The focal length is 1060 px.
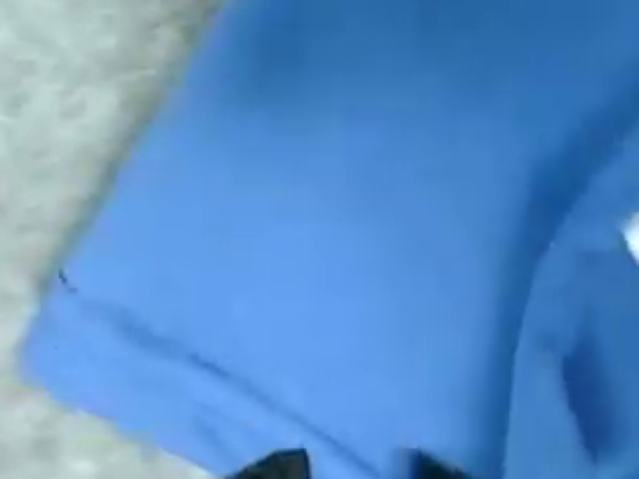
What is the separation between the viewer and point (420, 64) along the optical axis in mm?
187

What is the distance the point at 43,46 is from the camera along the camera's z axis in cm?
19.8

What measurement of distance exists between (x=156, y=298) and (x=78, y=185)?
0.083 feet

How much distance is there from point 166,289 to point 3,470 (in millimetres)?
53

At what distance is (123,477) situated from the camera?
8.39 inches

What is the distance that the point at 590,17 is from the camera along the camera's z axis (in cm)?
18.1

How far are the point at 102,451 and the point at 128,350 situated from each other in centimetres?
2.2

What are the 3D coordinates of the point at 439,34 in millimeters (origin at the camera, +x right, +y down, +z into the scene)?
(21, -35, 185)

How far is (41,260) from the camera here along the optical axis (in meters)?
0.206

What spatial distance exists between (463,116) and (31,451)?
108 millimetres

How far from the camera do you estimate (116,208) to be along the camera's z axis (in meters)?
0.202

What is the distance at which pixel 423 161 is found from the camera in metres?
0.191

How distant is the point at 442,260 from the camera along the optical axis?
194mm

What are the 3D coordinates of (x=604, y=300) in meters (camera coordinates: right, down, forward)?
(0.051, 0.011, 0.187)

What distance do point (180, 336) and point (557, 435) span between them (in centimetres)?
7.4

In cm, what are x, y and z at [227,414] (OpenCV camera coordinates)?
(-1.8, 3.4, 20.7)

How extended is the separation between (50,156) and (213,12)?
0.041m

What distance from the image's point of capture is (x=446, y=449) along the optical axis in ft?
0.657
